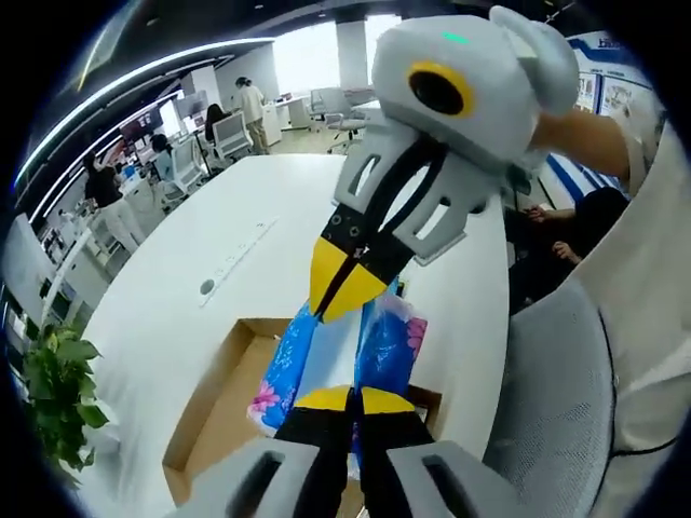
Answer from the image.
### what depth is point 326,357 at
13.6 cm

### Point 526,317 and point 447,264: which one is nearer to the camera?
point 526,317

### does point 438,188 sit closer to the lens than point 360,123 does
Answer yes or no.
yes

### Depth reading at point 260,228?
54.0 cm

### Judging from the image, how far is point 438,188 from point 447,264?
35.0 cm

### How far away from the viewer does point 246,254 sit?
48.4 cm

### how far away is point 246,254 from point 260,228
9.3 cm

